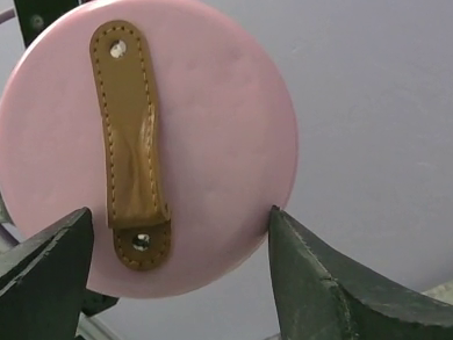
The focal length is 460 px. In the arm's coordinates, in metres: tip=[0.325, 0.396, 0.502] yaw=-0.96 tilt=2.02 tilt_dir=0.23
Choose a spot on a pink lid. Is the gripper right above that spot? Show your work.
Pink lid: pixel (145, 178)
Going straight down, the gripper lands at: (178, 219)
Gap right in the image ≈ 0.003 m
Gap up in the image ≈ -0.008 m, ignoring height (the point only appears above the landing spot because of the viewpoint)
Image right, in the arm's axes = (cos(yaw), sin(yaw)) = (cos(-0.96), sin(-0.96)) = (0.574, -0.819)
Image up, in the arm's axes = (-sin(yaw), cos(yaw)) = (0.819, 0.574)
Move = gap right * image right + gap up * image up = 0.003 * (0.574, -0.819) + (-0.008) * (0.819, 0.574) = (-0.005, -0.007) m
Goal = tip + move = (0.325, 0.396) + (-0.005, -0.007) = (0.320, 0.389) m
Distance to move = sqrt((-0.005)^2 + (-0.007)^2) = 0.009 m
Lined up (within 0.02 m)? 0.009 < 0.02, so yes
